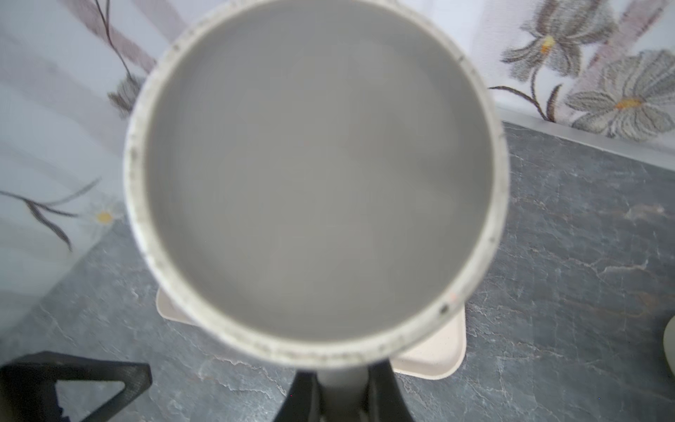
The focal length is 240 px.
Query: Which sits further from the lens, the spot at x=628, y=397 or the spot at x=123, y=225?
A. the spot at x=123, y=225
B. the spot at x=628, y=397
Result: A. the spot at x=123, y=225
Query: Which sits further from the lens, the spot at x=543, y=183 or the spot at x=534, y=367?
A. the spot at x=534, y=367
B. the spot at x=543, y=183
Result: B. the spot at x=543, y=183
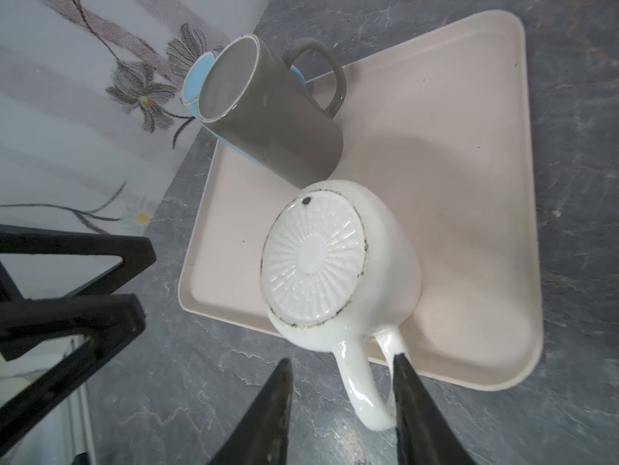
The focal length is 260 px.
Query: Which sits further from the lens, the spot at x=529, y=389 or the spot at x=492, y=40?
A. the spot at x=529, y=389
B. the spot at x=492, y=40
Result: B. the spot at x=492, y=40
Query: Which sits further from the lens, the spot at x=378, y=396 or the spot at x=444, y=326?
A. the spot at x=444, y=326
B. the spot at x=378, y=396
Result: A. the spot at x=444, y=326
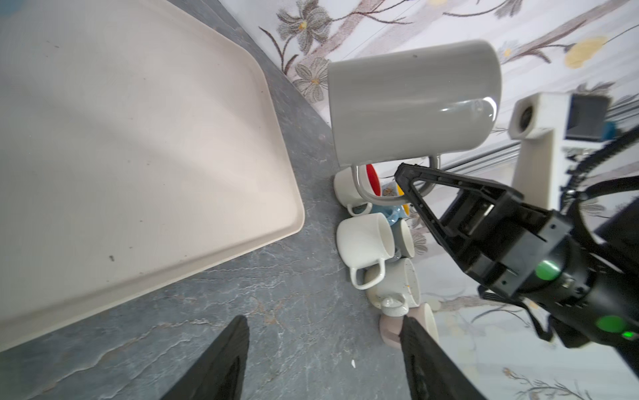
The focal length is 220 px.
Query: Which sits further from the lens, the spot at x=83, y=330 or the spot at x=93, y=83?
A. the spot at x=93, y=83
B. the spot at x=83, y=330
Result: A. the spot at x=93, y=83
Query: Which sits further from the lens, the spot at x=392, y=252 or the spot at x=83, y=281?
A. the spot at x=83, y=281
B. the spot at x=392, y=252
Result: B. the spot at x=392, y=252
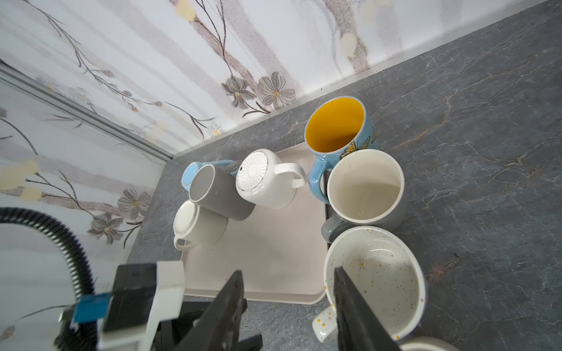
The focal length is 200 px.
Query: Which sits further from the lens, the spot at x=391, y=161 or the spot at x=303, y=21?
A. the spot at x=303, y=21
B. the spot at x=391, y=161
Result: A. the spot at x=303, y=21
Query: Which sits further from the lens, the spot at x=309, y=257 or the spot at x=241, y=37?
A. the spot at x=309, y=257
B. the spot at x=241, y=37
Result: B. the spot at x=241, y=37
